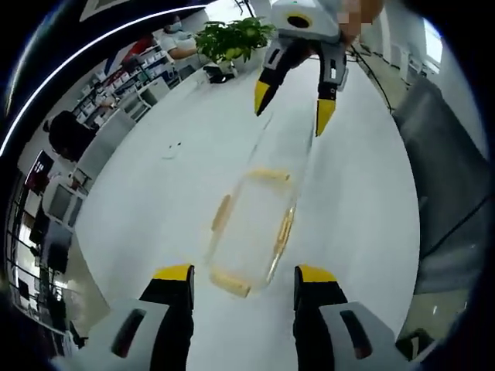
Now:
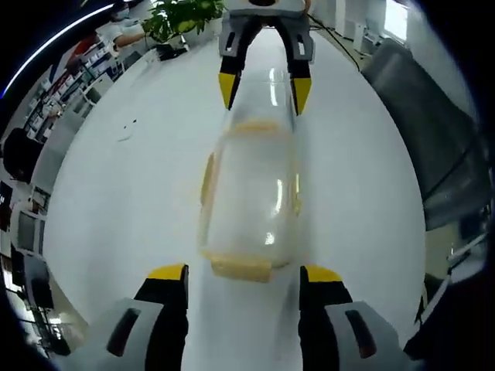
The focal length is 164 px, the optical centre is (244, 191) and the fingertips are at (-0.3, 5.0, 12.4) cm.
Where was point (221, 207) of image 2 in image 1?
[227, 237]
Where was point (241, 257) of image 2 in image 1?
[232, 277]
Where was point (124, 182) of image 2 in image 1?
[161, 195]
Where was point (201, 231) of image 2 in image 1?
[209, 252]
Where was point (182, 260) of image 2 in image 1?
[189, 262]
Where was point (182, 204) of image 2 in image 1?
[200, 227]
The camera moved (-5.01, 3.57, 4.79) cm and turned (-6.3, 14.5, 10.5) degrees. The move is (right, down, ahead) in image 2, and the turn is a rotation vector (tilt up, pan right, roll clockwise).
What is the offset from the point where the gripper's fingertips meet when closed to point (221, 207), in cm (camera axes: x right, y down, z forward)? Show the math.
Match in image 1: (227, 237)
Lens distortion: small
Corrected for the turn = (227, 237) rotated by (6.3, -14.5, -10.5) degrees = (192, 226)
Disparity in x = 192 - 221 = -29 px
Pixels from centre = 192 - 244 = -52 px
Depth = (focal length * move right - pixels from centre * move ahead) / disparity = (164 * (-5.01) - (-52) * 4.79) / (-29) = (-821.64 - (-249.08)) / (-29) = -572.56 / (-29) = 19.7 cm
Right of the camera = (x - centre x) * depth / focal length = (221 - 244) * 19.7 / 164 = -2.8 cm
Down from the camera = (y - centre y) * depth / focal length = (207 - 191) * 19.7 / 164 = 1.9 cm
Offset = (right, down, depth) - fingertips = (-2.8, 1.9, 19.7) - (-0.3, 5.0, 12.4) = (-2.5, -3.1, 7.3) cm
Is that point where the fingertips would close? no
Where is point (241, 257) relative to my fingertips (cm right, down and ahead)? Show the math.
Match in image 1: (232, 277)
Lens distortion: small
Corrected for the turn = (232, 277) rotated by (6.3, -14.5, -10.5) degrees = (205, 262)
Disparity in x = 205 - 241 = -36 px
Pixels from centre = 205 - 244 = -39 px
Depth = (focal length * move right - pixels from centre * move ahead) / disparity = (164 * (-5.01) - (-39) * 4.79) / (-36) = (-821.64 - (-186.81)) / (-36) = -634.83 / (-36) = 17.6 cm
Right of the camera: about -0.4 cm
Down from the camera: about 7.5 cm
Offset = (right, down, depth) - fingertips = (-0.4, 7.5, 17.6) - (-0.3, 5.0, 12.4) = (-0.1, 2.5, 5.2) cm
Is that point where the fingertips would close? no
